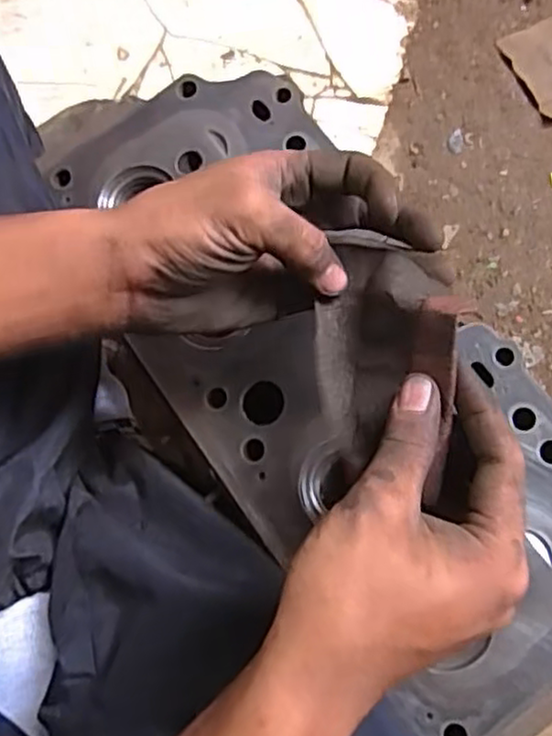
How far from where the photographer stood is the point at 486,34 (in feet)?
1.954

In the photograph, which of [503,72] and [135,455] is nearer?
[135,455]

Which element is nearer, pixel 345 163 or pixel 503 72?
pixel 345 163

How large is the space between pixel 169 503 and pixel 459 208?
33.5 centimetres

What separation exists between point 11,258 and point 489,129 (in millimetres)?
430

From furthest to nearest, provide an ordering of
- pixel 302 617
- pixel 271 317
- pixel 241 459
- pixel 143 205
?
pixel 241 459 → pixel 271 317 → pixel 143 205 → pixel 302 617

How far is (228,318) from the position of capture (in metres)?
0.329

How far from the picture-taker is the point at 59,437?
0.401 m

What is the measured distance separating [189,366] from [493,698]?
0.773 feet

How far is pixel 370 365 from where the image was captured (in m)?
0.323

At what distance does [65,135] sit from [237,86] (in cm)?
12.3

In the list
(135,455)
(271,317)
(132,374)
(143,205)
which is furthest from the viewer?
(132,374)

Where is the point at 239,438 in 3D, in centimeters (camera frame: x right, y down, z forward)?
(-1.9, 3.9, 39.9)

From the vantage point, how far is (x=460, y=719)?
0.350 meters

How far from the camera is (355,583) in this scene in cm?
25.2

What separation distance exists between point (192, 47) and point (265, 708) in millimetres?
546

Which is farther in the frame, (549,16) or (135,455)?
(549,16)

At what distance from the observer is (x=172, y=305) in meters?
0.320

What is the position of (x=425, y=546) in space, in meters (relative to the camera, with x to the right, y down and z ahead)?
(0.056, 0.066, 0.259)

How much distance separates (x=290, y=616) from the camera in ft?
0.844

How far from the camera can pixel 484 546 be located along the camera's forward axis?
0.262 metres

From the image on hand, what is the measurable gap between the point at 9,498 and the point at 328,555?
7.94 inches

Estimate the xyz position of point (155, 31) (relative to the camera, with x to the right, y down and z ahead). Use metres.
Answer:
(-0.106, -0.298, 0.613)
